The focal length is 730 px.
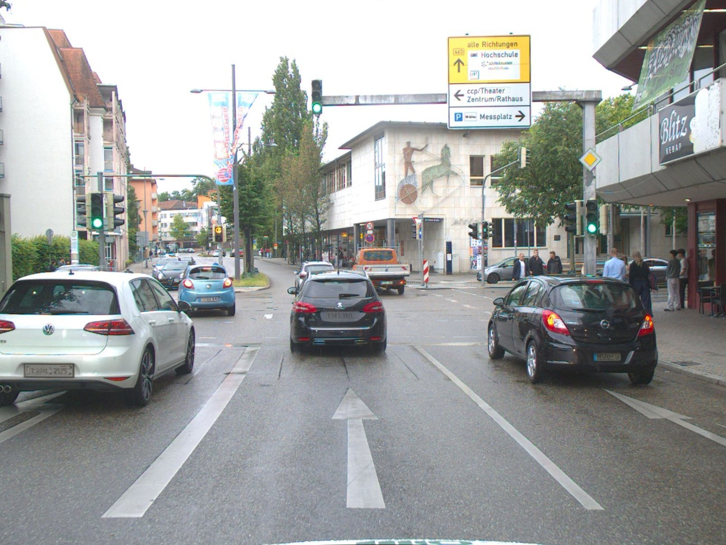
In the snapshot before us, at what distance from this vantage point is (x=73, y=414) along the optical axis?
25.3 feet

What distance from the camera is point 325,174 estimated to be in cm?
7734

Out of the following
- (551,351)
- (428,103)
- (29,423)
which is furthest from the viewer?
(428,103)

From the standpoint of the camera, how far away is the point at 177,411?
804 centimetres

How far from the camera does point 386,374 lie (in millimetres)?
10852

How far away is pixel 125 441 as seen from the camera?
303 inches

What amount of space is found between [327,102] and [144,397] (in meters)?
11.9

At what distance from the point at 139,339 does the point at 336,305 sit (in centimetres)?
488

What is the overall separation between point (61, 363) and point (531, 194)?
31703 mm

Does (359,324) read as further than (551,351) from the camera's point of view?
Yes

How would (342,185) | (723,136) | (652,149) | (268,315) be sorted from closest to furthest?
(723,136), (652,149), (268,315), (342,185)

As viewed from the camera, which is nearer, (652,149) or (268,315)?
(652,149)

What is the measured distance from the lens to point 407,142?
50349 mm

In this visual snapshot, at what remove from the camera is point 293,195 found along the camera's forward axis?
249 feet

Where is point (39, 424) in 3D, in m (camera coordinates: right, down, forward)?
(-3.22, 1.44, 7.36)

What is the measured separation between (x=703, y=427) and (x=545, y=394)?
2.42 meters

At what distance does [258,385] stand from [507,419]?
3678 millimetres

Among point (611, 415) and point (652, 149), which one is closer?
point (611, 415)

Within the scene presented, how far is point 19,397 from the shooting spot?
841cm

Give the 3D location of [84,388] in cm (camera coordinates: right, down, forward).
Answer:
(-289, 114, 766)

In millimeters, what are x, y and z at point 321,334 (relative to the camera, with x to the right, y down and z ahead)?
(-700, 999, 12472)

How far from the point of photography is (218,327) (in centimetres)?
1853

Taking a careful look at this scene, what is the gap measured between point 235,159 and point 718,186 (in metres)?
28.8
